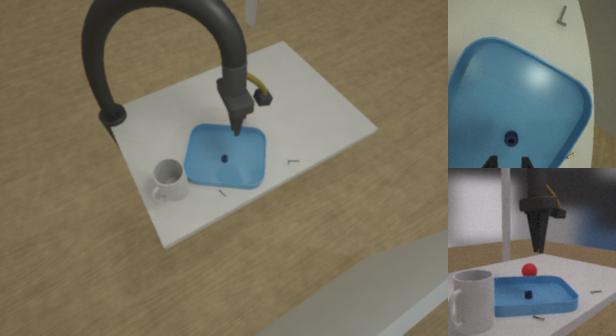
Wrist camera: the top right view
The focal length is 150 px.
Operator: Depth estimate for the tray at (501, 105), please.
[A] 21.3cm [B] 34.8cm
Robot: A
Operator: Compute the depth difference, the spot at pixel (600, 155) minus the hex key at (561, 16).
[A] 42.7cm [B] 78.1cm
Robot: B
Operator: Compute the depth difference, the spot at pixel (605, 164) minus the spot at pixel (464, 68).
[A] 344.9cm [B] 81.2cm [C] 39.4cm [D] 167.3cm
Robot: B
Operator: The gear at (511, 136) is how far from the camera?
[A] 7.7cm [B] 12.4cm [C] 20.0cm
Robot: C
